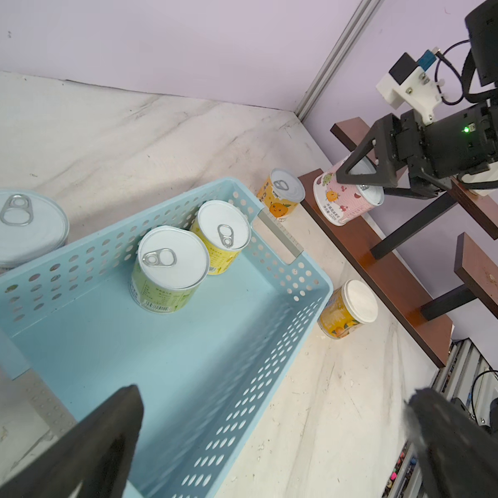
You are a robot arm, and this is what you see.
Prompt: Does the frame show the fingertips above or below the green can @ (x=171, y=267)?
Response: Below

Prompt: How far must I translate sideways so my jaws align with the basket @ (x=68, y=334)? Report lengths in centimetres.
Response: 20.1 cm left

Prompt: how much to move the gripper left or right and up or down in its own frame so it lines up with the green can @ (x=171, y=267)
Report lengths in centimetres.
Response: 11.4 cm left and 6.4 cm down

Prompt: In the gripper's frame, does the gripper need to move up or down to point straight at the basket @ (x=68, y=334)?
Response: Down

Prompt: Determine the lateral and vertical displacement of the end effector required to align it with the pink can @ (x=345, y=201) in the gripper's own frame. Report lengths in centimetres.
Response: 8.5 cm right and 2.7 cm down

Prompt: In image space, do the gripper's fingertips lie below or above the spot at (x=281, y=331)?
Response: Below

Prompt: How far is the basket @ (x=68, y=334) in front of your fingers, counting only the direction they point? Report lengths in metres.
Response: Around 0.140 m

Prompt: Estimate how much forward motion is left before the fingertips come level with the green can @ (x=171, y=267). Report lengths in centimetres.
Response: Around 19.1 cm

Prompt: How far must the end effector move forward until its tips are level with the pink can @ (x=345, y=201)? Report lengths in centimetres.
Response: Around 28.2 cm

